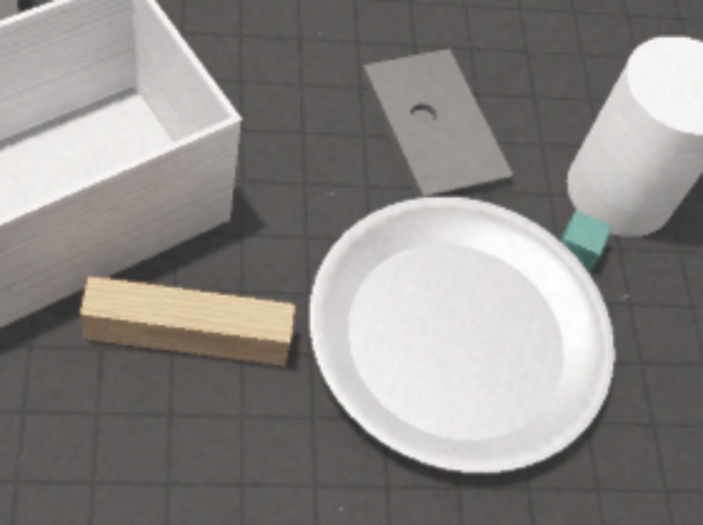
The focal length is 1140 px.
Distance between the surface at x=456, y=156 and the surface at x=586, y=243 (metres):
0.08
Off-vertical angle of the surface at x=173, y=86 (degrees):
0
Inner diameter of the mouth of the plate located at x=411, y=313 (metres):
0.14
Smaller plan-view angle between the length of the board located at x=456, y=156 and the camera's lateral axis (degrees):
70
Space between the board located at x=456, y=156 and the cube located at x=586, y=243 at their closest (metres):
0.04
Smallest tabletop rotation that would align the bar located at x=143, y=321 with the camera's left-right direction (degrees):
4
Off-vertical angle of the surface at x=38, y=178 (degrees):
90
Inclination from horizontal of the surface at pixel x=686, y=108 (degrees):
0
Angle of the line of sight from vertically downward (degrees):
32
